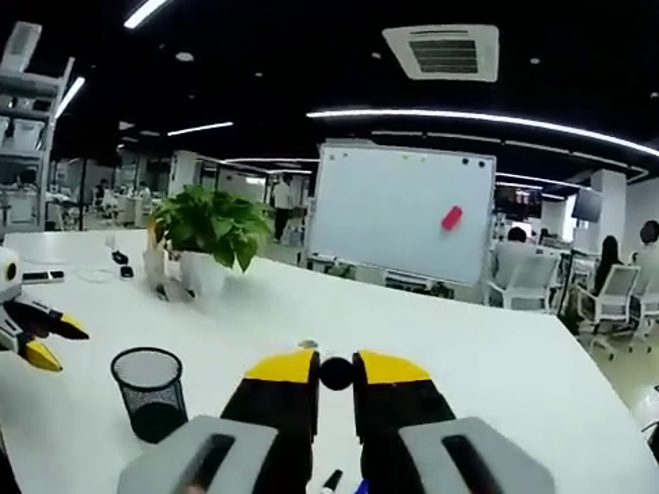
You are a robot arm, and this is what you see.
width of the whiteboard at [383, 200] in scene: 0.609 m
